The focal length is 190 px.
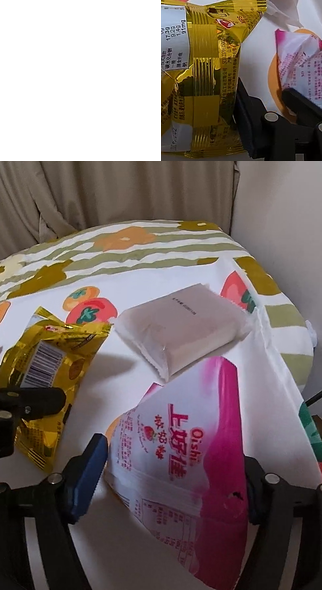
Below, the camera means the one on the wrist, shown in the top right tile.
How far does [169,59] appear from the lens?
0.084 metres

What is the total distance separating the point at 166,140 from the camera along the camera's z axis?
0.098m

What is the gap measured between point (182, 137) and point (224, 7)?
0.077 metres

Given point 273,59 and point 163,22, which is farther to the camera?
point 273,59

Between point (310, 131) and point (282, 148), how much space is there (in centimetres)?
2.3

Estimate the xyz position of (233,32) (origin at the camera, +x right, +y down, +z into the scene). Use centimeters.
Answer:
(-0.4, -2.5, 9.4)

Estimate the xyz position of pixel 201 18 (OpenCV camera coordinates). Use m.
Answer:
(-0.020, -0.030, 0.087)

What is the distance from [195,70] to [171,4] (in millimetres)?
36

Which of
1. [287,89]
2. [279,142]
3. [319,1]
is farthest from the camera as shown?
[319,1]

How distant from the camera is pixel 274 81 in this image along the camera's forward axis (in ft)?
0.522

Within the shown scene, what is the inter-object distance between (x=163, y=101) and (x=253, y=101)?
0.158ft

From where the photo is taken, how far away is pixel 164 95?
94 mm

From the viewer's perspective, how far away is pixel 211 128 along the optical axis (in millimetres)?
99

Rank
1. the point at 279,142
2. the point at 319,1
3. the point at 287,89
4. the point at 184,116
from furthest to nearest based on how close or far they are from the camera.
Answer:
the point at 319,1, the point at 287,89, the point at 184,116, the point at 279,142

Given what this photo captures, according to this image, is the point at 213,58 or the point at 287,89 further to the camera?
the point at 287,89

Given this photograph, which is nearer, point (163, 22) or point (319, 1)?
point (163, 22)

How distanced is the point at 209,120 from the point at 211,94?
1.5 cm

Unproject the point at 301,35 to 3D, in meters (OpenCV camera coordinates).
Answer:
(0.055, -0.037, 0.157)

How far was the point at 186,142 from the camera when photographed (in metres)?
0.099

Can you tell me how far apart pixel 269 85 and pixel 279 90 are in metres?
0.011

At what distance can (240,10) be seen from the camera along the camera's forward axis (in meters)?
0.100

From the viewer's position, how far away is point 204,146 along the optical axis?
0.104 meters

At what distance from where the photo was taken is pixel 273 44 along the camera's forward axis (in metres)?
0.163
